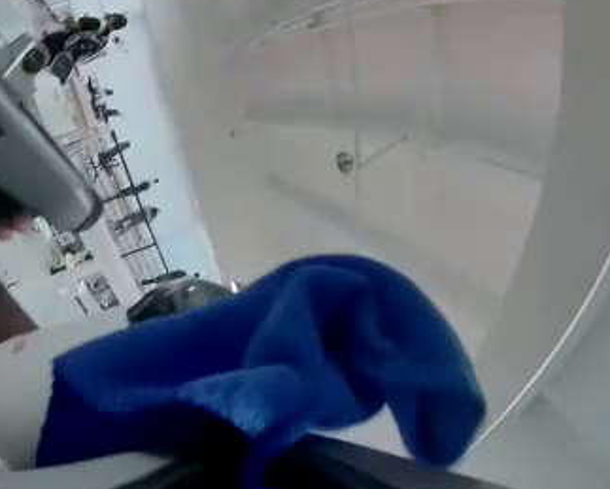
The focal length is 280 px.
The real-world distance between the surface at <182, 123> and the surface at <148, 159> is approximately 0.9 m.
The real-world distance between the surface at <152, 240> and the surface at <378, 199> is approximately 4.1 m.
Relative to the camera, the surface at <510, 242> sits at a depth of 2.1 m.
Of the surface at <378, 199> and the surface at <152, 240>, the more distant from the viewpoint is the surface at <152, 240>.
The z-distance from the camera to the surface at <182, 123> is 4.4 m.
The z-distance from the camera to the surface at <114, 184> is 4.5 m.
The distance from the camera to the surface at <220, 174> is 4.8 m.
